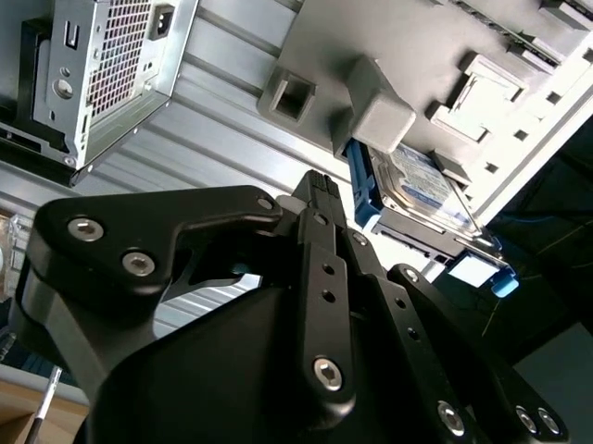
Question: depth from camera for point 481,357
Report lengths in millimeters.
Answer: I'd say 92 mm.

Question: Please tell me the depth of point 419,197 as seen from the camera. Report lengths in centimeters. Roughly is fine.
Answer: 26 cm.

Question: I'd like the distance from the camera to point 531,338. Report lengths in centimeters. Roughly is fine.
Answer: The depth is 167 cm.

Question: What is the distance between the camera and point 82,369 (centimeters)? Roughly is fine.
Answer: Depth: 7 cm.

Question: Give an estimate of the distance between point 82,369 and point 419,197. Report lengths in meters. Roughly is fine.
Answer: Roughly 0.23 m.

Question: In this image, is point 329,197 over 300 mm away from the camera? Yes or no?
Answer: no

